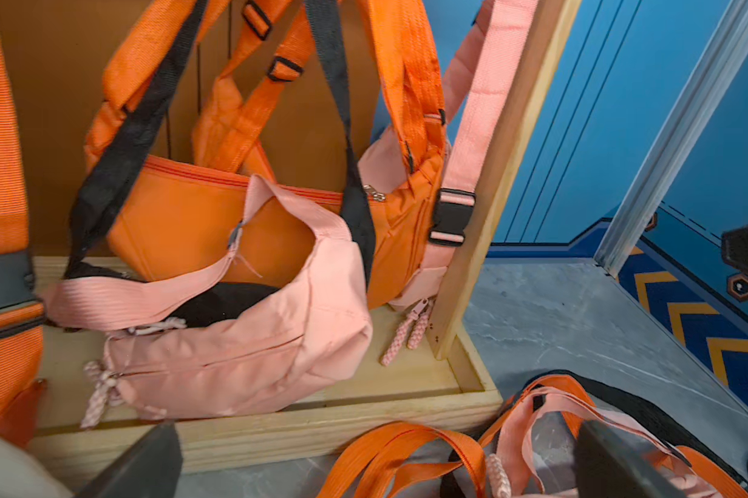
The lateral offset of the wide pink strap located at (95, 302) from the gripper fingertips is two hundred thirty-three millimetres left.
